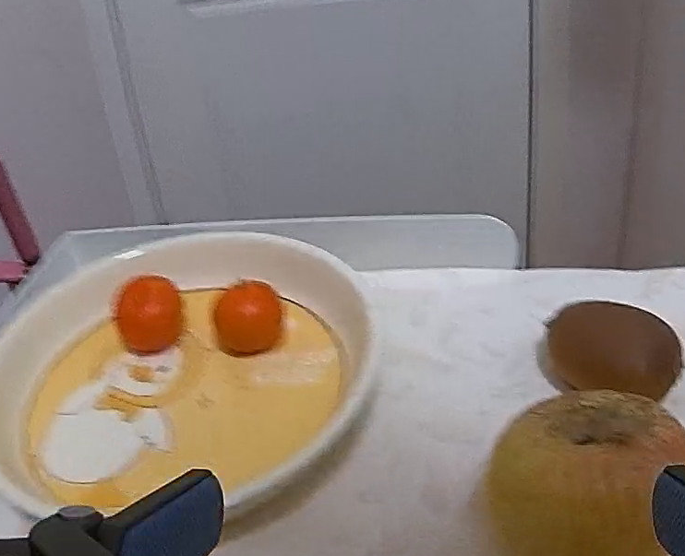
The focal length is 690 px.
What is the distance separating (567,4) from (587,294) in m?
0.905

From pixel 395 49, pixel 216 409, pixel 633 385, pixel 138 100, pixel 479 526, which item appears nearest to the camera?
pixel 479 526

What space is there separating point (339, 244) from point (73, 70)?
102.1cm

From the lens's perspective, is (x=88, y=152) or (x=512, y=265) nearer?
(x=512, y=265)

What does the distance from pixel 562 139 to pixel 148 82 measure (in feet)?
2.637

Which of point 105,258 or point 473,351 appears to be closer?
point 473,351

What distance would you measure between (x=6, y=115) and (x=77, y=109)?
8.56 inches

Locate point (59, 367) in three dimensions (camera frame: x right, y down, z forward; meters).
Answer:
(-0.154, 0.046, 0.348)

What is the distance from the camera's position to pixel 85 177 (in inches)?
49.37

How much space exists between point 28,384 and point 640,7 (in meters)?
1.120

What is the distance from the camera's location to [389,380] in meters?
0.324

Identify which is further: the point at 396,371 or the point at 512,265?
the point at 512,265

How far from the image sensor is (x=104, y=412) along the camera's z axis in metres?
0.318

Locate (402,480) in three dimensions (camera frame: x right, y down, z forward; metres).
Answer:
(0.024, 0.083, 0.272)

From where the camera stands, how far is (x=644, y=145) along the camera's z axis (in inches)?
43.93

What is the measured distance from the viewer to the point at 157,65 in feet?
4.135

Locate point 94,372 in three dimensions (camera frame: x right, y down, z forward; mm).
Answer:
(-132, 48, 345)

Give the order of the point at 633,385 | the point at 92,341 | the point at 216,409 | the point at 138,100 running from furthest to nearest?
the point at 138,100, the point at 92,341, the point at 216,409, the point at 633,385

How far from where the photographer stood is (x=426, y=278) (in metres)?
0.382

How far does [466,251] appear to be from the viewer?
0.376 meters

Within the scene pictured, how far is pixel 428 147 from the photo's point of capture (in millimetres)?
1282

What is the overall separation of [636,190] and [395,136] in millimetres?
464

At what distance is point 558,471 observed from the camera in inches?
7.68
